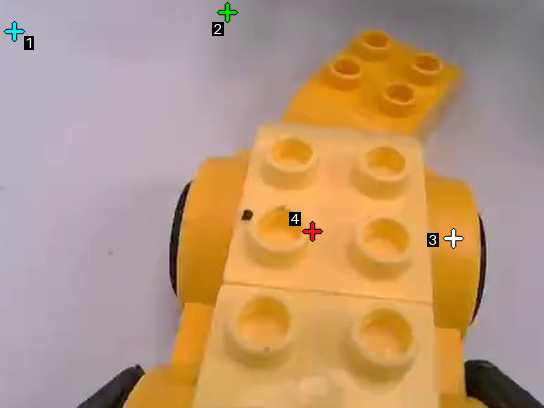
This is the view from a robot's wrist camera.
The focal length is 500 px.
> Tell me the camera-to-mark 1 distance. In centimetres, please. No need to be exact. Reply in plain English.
Along the camera's viewing axis, mark 1 is 18 cm out.
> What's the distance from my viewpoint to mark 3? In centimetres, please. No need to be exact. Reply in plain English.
Mark 3 lies at roughly 9 cm from the camera.
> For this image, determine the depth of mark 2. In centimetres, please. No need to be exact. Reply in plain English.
The depth of mark 2 is 19 cm.
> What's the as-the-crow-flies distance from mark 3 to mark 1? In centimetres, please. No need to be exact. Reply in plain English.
A straight line from mark 3 to mark 1 would be 16 cm long.
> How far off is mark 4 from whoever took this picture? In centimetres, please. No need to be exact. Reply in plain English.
From where the picture was taken, mark 4 is about 8 cm away.
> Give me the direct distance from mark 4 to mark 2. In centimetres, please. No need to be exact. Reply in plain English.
The vector from mark 4 to mark 2 has a length of 13 cm.
